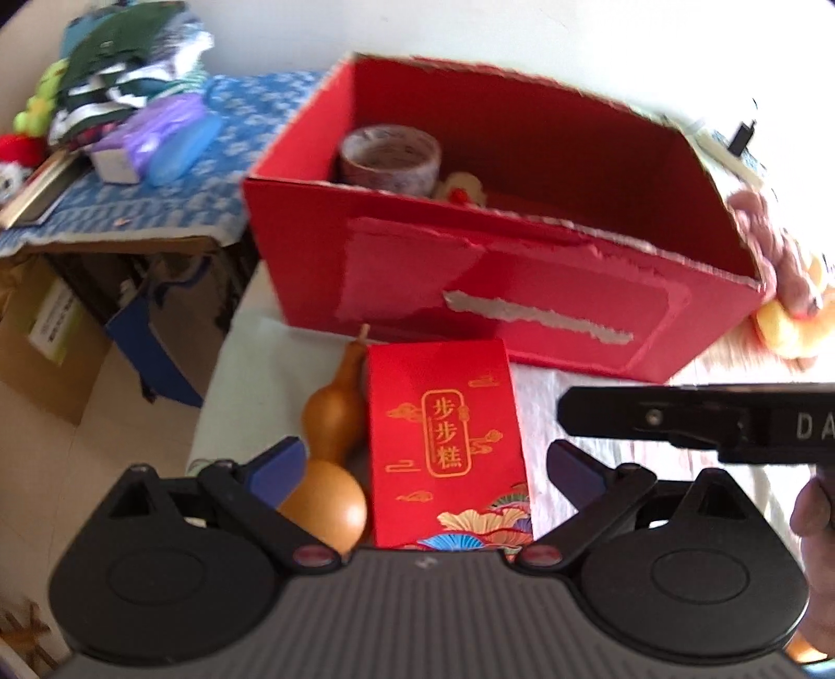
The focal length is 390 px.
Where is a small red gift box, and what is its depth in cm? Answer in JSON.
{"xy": [448, 465], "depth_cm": 18.4}
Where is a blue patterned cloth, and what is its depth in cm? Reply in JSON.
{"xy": [204, 203], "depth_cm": 33.7}
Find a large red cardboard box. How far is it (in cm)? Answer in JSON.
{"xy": [607, 258], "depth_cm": 16.3}
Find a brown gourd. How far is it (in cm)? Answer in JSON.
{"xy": [334, 416], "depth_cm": 19.8}
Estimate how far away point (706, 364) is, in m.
0.281
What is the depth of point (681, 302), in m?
0.180
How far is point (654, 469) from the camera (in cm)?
23.2
